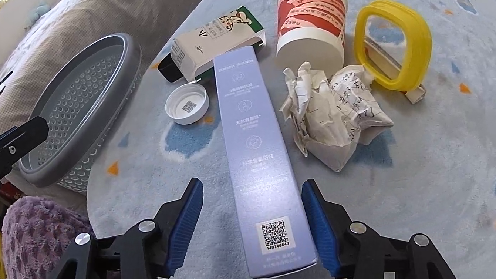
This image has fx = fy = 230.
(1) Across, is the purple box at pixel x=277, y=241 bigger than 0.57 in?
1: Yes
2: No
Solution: 1: Yes
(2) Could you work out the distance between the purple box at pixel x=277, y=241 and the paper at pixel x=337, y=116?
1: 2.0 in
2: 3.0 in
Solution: 2: 3.0 in
